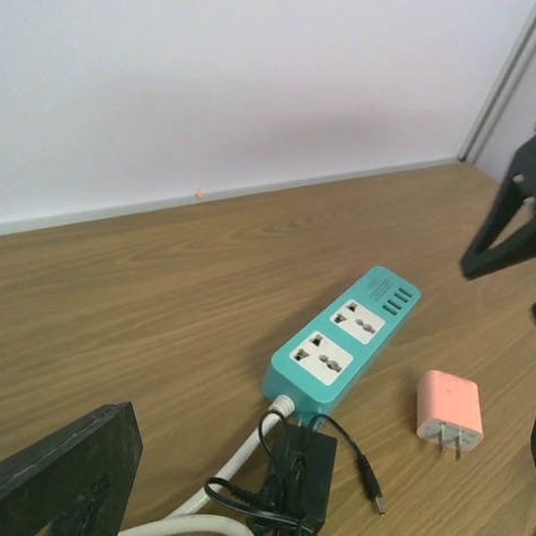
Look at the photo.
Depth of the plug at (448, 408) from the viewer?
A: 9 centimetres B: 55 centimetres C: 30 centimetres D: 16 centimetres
C
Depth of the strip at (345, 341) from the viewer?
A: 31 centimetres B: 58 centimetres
A
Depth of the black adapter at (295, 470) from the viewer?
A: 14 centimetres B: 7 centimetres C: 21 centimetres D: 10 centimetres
C
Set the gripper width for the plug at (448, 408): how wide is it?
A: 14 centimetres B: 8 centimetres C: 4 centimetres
C
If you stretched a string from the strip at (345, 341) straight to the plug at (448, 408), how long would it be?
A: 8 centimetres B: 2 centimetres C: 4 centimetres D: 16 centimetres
A
